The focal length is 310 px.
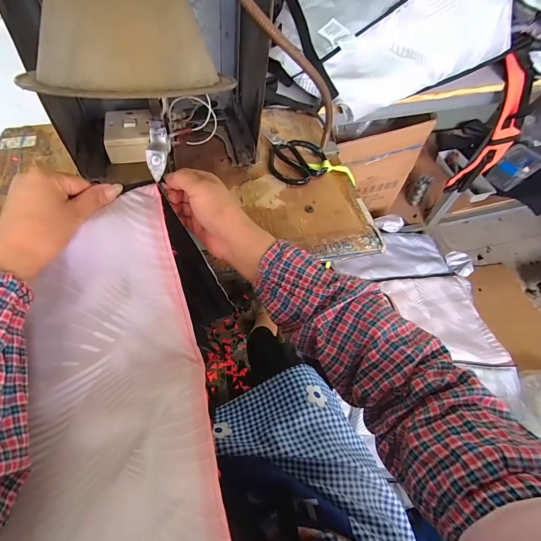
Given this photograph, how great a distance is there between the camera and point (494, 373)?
957mm

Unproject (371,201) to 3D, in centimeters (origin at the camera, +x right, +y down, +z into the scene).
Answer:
(40.2, -26.8, 131.9)

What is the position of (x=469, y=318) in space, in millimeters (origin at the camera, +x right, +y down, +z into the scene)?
(656, 170, 1072)

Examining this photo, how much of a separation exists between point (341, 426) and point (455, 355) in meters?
0.723

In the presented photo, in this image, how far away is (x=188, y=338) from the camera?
291 millimetres

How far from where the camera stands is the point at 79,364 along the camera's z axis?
271 mm

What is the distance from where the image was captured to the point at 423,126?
1073 millimetres

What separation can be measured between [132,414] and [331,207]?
0.421 meters

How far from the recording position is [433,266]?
1215 millimetres

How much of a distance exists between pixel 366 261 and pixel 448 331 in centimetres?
35.5

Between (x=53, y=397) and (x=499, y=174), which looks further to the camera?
(x=499, y=174)

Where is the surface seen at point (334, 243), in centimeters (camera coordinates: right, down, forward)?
(9.4, -3.7, 48.1)

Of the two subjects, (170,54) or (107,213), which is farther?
(107,213)

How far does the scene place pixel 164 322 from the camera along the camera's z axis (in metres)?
0.293

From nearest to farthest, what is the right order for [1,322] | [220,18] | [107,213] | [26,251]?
[1,322] → [26,251] → [107,213] → [220,18]

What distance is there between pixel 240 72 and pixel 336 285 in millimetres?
485

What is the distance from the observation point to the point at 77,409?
0.846ft

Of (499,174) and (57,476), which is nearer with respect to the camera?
(57,476)

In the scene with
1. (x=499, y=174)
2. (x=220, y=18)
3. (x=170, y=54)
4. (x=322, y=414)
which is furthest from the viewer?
(x=499, y=174)

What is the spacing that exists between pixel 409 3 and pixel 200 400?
913 mm

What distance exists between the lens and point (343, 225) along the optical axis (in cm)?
50.7

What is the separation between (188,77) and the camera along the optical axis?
12.16 inches

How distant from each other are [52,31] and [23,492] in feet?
1.305
